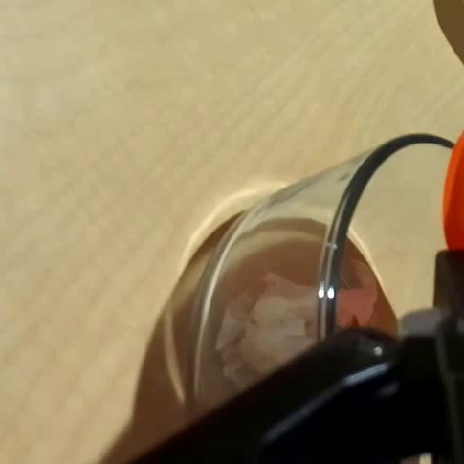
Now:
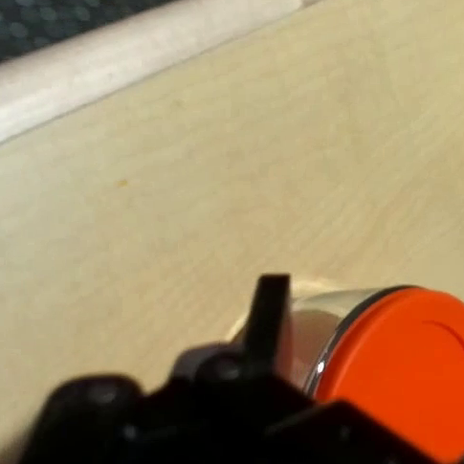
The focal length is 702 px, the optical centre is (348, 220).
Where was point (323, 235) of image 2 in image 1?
[275, 126]
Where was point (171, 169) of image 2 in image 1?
[28, 8]
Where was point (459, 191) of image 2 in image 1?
[428, 84]
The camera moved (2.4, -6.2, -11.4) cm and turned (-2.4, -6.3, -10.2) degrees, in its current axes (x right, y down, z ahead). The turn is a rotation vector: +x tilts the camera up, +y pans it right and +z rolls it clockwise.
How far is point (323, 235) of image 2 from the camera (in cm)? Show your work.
In image 1: (275, 126)
Lens distortion: small
Corrected for the turn = (275, 126) rotated by (2.4, 6.3, 10.2) degrees = (372, 92)
Shift in y = 92 - 235 = -143 px
Pixels from centre = 92 - 220 = -128 px
Depth = (focal length * move down - pixels from centre * move ahead) / shift = (702 * (-6.2) - (-128) * (-11.4)) / (-143) = (-4352.4 - 1459.2) / (-143) = -5811.6 / (-143) = 40.6 cm
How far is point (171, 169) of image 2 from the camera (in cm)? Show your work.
In image 1: (28, 8)
Lens distortion: small
Corrected for the turn = (28, 8) rotated by (2.4, 6.3, 10.2) degrees = (156, -61)
Shift in y = -61 - 169 = -230 px
Pixels from centre = -61 - 220 = -281 px
Depth = (focal length * move down - pixels from centre * move ahead) / shift = (702 * (-6.2) - (-281) * (-11.4)) / (-230) = (-4352.4 - 3203.4) / (-230) = -7555.8 / (-230) = 32.9 cm
